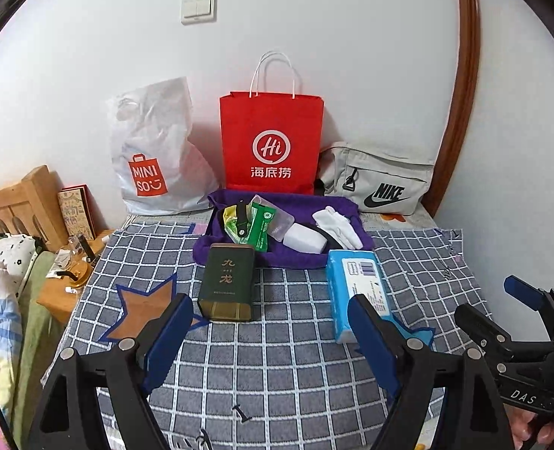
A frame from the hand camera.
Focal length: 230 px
How far off is the surface at 255,362 from whoever took this picture in cm? -> 29.0 centimeters
Under 20 centimeters from the camera, the surface at 315,134? -> No
Depth to the surface at 242,409, please. [cm] -> 23.2 centimeters
